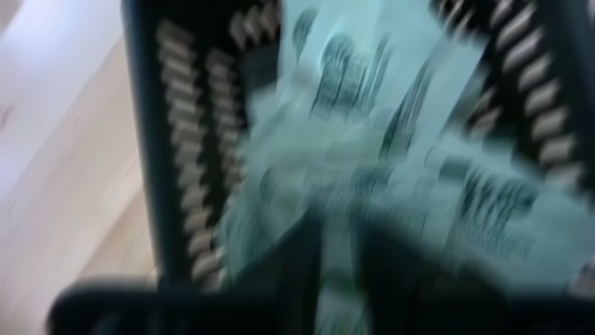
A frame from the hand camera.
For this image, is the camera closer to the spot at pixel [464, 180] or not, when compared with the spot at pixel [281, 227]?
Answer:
yes
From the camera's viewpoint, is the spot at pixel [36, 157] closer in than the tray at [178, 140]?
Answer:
no
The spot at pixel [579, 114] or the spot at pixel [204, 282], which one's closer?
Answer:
the spot at pixel [579, 114]
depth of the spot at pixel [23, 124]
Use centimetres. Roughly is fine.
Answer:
16cm
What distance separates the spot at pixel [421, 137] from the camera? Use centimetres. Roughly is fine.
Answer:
9cm
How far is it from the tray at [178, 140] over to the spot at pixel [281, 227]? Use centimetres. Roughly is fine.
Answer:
4cm
